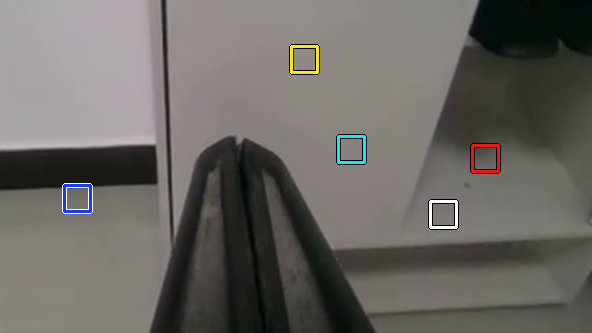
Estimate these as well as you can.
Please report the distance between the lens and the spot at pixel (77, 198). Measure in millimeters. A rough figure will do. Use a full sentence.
The camera is separated from the spot at pixel (77, 198) by 847 millimetres.
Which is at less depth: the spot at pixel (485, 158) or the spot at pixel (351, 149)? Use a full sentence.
Looking at the spot at pixel (485, 158) and the spot at pixel (351, 149), the camera sits closer to the spot at pixel (351, 149).
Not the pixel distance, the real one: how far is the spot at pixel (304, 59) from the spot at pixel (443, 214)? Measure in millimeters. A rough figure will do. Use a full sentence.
The distance of the spot at pixel (304, 59) from the spot at pixel (443, 214) is about 313 millimetres.
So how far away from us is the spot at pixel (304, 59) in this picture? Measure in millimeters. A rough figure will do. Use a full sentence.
The distance between the camera and the spot at pixel (304, 59) comes out to 495 millimetres.
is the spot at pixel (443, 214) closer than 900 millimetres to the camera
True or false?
True.
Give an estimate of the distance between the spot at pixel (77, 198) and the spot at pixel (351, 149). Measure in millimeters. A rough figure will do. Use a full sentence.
As the crow flies, the spot at pixel (77, 198) to the spot at pixel (351, 149) is 465 millimetres.
